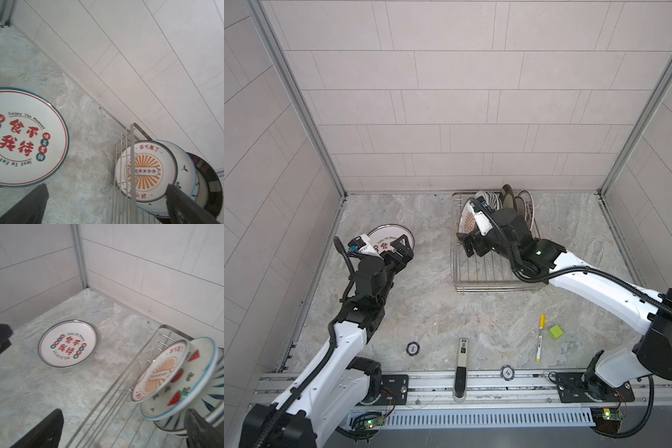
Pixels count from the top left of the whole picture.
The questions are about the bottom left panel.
If the gripper moves 80 millimeters in the direction it points, is it still short of the sunburst plate located at (159,373), or not? Yes or no? -> yes
Could you tell me how far to the left or right the sunburst plate located at (159,373) is from the fingers? No need to be exact. -> 97 millimeters to the right
how far till the fingertips are even with the navy-petal plate located at (223,379)
No need to be exact. -> 91 millimeters
